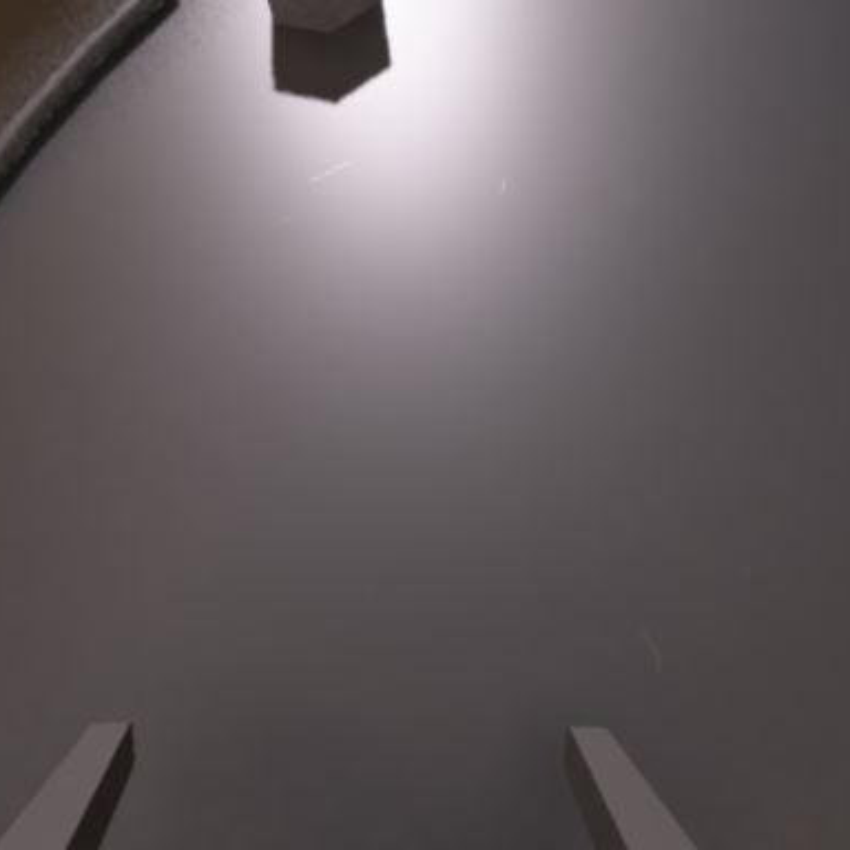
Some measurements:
How far left/right, up/down and in/out from the fingertips is the spot at pixel (446, 485)? In millimetres, please. 19 millimetres right, 28 millimetres up, 38 millimetres forward
For the spot at pixel (454, 257), what's the left/right correction for the gripper? In millimetres, please. 23 millimetres right
Give the up/down error between the gripper's forward axis and the spot at pixel (454, 257), measured in the wrist camera view. In millimetres, please. 72 millimetres up
